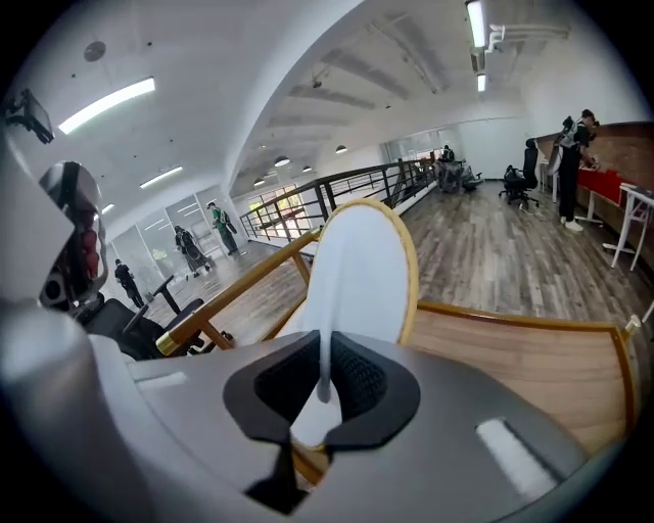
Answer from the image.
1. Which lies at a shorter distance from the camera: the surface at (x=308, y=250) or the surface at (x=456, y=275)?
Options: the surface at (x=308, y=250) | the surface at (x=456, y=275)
the surface at (x=456, y=275)
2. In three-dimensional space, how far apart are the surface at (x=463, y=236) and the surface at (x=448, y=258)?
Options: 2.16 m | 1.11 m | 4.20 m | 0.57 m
0.57 m
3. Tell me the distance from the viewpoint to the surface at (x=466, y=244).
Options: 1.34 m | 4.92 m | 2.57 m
1.34 m
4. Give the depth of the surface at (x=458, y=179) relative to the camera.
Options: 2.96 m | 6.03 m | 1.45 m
2.96 m
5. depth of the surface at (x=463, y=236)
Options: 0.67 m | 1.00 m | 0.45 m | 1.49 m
1.49 m
